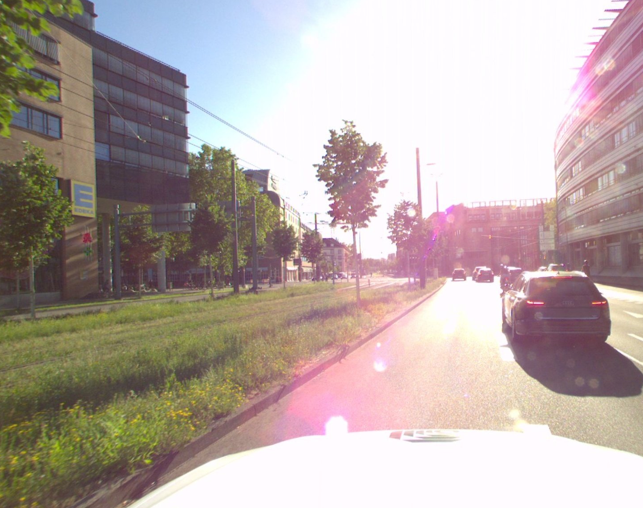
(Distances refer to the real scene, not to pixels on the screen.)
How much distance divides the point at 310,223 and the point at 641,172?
40637 millimetres

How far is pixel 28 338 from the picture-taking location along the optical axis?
49.6 ft

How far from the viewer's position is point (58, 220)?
1911 centimetres

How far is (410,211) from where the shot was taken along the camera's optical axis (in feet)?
80.8

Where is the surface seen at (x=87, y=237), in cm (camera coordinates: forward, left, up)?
(4408, 1973, 133)

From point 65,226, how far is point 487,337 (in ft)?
55.8

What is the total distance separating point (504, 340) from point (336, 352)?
3706 millimetres

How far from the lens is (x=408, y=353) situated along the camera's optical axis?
764 cm

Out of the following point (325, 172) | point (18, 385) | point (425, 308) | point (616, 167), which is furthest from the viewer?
point (616, 167)

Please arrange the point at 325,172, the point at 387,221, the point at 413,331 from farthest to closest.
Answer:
the point at 387,221 > the point at 325,172 > the point at 413,331

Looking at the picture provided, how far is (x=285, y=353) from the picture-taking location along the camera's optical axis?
7.14 m

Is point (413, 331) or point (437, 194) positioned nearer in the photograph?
point (413, 331)

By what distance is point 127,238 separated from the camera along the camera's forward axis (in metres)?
41.1

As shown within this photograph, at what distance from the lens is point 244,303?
25960 mm

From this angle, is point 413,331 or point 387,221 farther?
point 387,221

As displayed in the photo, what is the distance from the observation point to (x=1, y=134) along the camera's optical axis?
3591 mm

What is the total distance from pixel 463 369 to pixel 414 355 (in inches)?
54.6

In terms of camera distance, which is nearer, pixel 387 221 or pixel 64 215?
pixel 64 215

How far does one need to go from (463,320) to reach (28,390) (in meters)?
9.48

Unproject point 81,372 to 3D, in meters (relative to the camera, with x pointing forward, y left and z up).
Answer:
(7.02, 3.25, -1.68)

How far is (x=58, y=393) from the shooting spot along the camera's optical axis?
6422 millimetres

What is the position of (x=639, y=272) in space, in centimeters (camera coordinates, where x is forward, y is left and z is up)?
(3286, -2806, -159)

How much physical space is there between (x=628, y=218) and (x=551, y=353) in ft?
118
